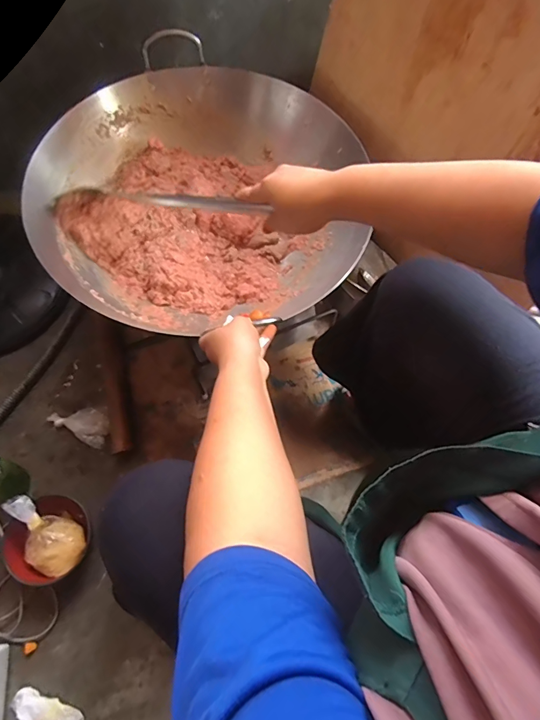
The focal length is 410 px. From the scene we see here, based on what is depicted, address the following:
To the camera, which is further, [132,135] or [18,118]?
[18,118]

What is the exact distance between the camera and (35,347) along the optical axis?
0.902 m

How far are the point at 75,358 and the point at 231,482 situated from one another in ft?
2.364

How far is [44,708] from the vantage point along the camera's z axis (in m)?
0.657

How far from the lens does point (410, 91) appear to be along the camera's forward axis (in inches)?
27.43

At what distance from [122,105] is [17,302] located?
478 mm

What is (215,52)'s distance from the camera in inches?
37.71

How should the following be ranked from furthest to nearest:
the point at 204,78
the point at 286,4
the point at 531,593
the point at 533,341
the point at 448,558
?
the point at 286,4 → the point at 204,78 → the point at 533,341 → the point at 448,558 → the point at 531,593

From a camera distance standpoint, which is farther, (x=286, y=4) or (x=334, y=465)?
(x=286, y=4)

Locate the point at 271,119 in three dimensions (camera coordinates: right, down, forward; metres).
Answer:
(0.003, -0.465, 0.793)

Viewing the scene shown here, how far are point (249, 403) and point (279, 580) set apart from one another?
166mm

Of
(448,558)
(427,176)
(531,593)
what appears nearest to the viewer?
(531,593)

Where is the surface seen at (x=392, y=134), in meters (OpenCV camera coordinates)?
(0.226, -0.417, 0.757)

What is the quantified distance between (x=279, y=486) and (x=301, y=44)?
3.775ft

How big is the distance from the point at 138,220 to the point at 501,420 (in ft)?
2.182

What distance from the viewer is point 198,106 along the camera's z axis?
856 mm

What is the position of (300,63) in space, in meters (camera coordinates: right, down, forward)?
(0.081, -0.778, 1.075)

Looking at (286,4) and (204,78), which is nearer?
(204,78)

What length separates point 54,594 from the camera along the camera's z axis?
28.64 inches

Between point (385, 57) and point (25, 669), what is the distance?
1.199m

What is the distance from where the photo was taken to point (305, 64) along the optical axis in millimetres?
1084

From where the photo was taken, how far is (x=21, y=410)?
0.859m

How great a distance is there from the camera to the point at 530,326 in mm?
444
